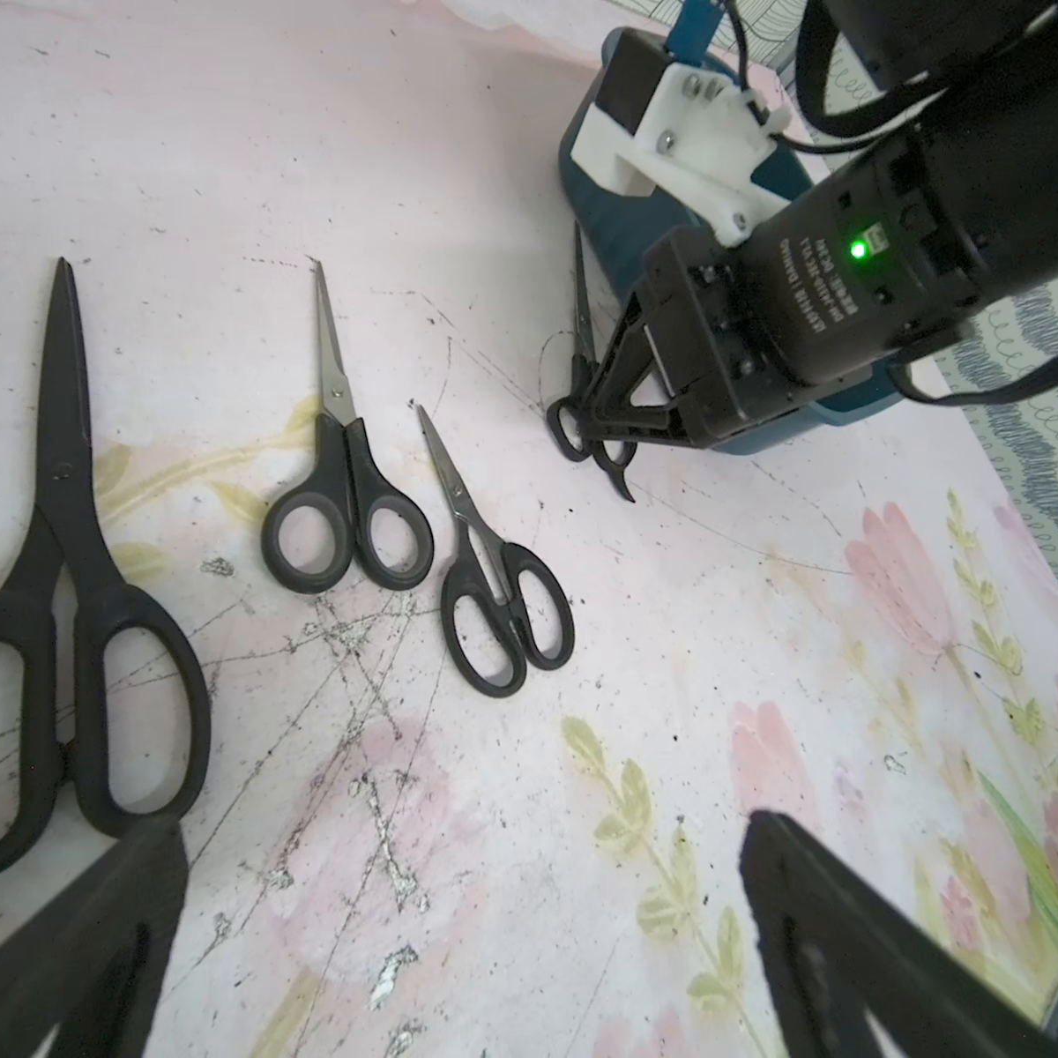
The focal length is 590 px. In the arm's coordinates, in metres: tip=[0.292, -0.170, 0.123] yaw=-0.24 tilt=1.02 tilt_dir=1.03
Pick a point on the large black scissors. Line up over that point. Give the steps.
Large black scissors: pixel (57, 569)
Going straight down, the gripper lands at: (310, 850)
Gap right in the picture ≈ -0.083 m
Gap up in the picture ≈ 0.067 m
Picture right, in the arm's axes = (cos(yaw), sin(yaw)) = (cos(-0.24), sin(-0.24)) = (0.971, -0.238)
Picture up, in the arm's axes = (-sin(yaw), cos(yaw)) = (0.238, 0.971)
Move = gap right · picture right + gap up · picture up = -0.083 · (0.971, -0.238) + 0.067 · (0.238, 0.971) = (-0.065, 0.085) m
Goal = tip + move = (0.292, -0.170) + (-0.065, 0.085) = (0.227, -0.085) m
Distance to move = √((-0.065)² + 0.085²) = 0.107 m
Lined up already (within 0.02 m)? 0.107 ≥ 0.02, so no
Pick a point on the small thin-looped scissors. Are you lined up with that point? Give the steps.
Small thin-looped scissors: pixel (495, 577)
Going straight down, the gripper lands at: (310, 850)
Gap right in the picture ≈ 0.064 m
Gap up in the picture ≈ 0.094 m
Picture right, in the arm's axes = (cos(yaw), sin(yaw)) = (cos(-0.24), sin(-0.24)) = (0.971, -0.238)
Picture up, in the arm's axes = (-sin(yaw), cos(yaw)) = (0.238, 0.971)
Move = gap right · picture right + gap up · picture up = 0.064 · (0.971, -0.238) + 0.094 · (0.238, 0.971) = (0.085, 0.076) m
Goal = tip + move = (0.292, -0.170) + (0.085, 0.076) = (0.377, -0.094) m
Distance to move = √(0.085² + 0.076²) = 0.114 m
Lined up (within 0.02 m)? 0.114 ≥ 0.02, so no
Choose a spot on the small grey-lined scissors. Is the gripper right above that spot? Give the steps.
Small grey-lined scissors: pixel (344, 477)
Going straight down, the gripper lands at: (310, 850)
Gap right in the picture ≈ -0.005 m (measured parallel to the ground, though from here the point appears right of the landing spot)
Gap up in the picture ≈ 0.115 m
Picture right, in the arm's axes = (cos(yaw), sin(yaw)) = (cos(-0.24), sin(-0.24)) = (0.971, -0.238)
Picture up, in the arm's axes = (-sin(yaw), cos(yaw)) = (0.238, 0.971)
Move = gap right · picture right + gap up · picture up = -0.005 · (0.971, -0.238) + 0.115 · (0.238, 0.971) = (0.023, 0.113) m
Goal = tip + move = (0.292, -0.170) + (0.023, 0.113) = (0.315, -0.057) m
Distance to move = √(0.023² + 0.113²) = 0.115 m
Lined up (within 0.02 m)? 0.115 ≥ 0.02, so no
